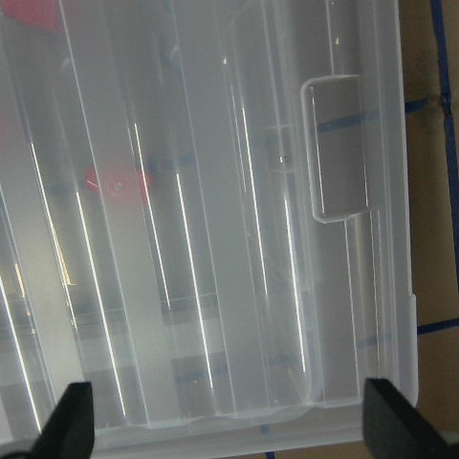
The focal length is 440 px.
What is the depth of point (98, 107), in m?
0.269
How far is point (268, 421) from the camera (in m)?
0.317
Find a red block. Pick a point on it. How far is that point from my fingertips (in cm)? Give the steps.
Where the fingertips would meet: at (226, 392), depth ≈ 16.0 cm
Red block: at (38, 13), depth ≈ 25.5 cm
Forward = object depth - fingertip depth = 25.5 - 16.0 = 9.5 cm
Right of the fingertips ≈ -10.2 cm
Down from the fingertips ≈ -18.3 cm
Distance = √(forward² + right² + down²) = √(9.5² + (-10.2)² + (-18.3)²) = 23.0 cm
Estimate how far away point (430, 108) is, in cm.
43.0
